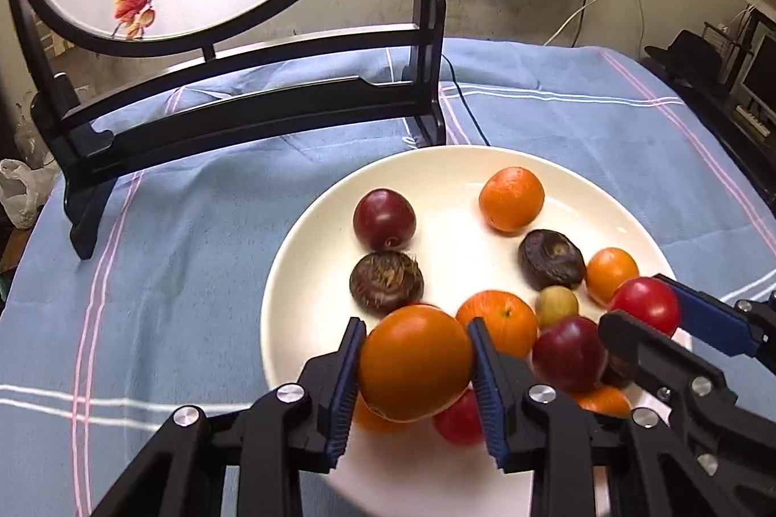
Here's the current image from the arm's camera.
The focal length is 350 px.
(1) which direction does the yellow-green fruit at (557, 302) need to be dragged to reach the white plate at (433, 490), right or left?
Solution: Left
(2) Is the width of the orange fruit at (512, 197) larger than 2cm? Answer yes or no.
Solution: Yes
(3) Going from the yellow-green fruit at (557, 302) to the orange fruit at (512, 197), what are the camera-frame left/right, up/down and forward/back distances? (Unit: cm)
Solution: Left: 1.8cm, up: 6.3cm, forward: 3.3cm
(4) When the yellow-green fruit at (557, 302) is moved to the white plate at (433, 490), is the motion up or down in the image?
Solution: Down
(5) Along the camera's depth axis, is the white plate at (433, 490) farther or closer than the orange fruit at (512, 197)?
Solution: Closer
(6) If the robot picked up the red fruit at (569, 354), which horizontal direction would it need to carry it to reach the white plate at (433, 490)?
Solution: Left
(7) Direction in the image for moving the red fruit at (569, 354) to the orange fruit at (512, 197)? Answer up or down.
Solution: Up
